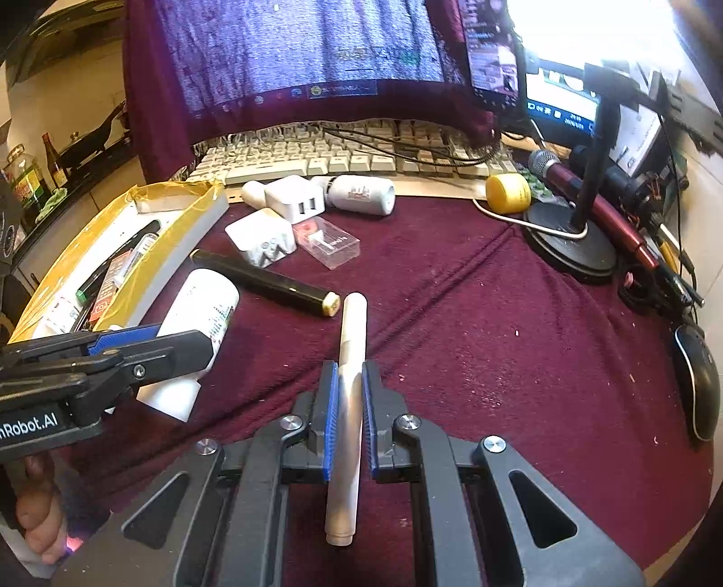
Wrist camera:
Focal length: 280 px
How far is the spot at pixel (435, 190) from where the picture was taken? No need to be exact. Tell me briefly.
Around 27 centimeters.
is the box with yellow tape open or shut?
open
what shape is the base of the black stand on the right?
round, like a disc
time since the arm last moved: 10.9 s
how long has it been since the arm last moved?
it's been 10.9 s since the arm last moved.
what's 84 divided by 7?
12
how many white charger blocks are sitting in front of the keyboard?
two
